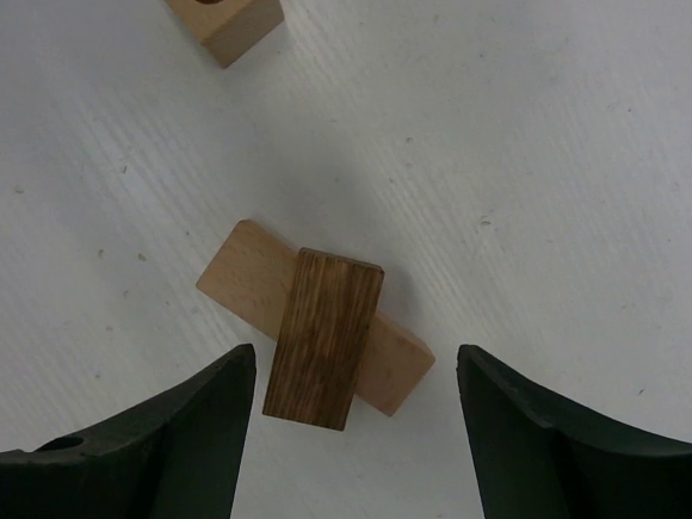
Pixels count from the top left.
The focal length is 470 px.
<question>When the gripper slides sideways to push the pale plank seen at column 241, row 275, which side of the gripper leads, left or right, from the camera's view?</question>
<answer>left</answer>
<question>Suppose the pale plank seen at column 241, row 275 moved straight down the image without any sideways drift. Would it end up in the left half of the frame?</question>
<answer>yes</answer>
